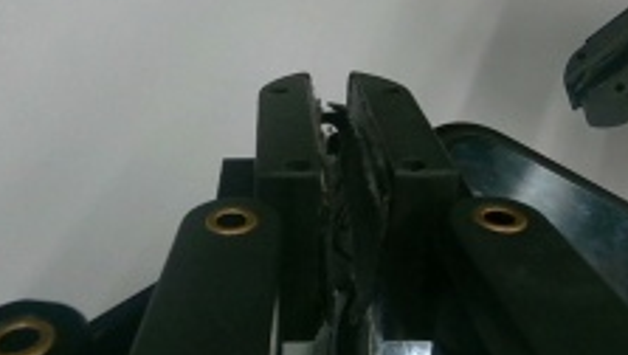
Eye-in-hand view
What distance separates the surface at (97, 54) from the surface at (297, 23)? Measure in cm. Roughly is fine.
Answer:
9
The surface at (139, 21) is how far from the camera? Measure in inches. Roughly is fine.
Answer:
9
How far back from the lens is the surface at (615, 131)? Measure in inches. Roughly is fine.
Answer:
11
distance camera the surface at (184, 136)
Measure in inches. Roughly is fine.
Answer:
9
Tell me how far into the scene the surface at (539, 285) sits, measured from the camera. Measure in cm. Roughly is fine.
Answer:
7
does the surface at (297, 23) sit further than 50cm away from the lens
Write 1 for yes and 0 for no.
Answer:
0
